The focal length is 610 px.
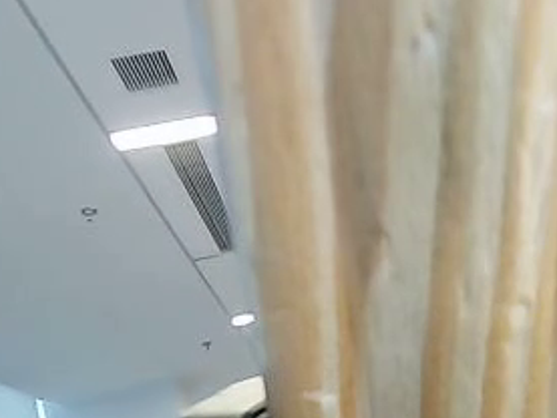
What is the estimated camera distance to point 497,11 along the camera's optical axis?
0.063 m

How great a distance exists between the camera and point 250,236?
0.241 feet

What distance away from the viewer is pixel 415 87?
0.216ft

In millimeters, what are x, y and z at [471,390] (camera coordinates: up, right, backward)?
(-20, 21, -63)

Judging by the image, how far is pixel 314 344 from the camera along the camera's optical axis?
0.230 feet

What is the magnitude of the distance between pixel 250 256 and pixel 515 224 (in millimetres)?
31

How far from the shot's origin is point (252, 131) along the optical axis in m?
0.073

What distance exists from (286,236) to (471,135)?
2.3 centimetres

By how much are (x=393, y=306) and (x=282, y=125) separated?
23 millimetres

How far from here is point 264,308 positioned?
73 mm

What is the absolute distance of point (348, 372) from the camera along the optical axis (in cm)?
6.8

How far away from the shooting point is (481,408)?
6.3 cm

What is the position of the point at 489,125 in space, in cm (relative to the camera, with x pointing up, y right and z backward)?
(0.9, 2.1, -6.3)

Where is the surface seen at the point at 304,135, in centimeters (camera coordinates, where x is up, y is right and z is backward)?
(0.8, 0.3, -7.0)

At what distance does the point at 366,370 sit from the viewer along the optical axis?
68 mm
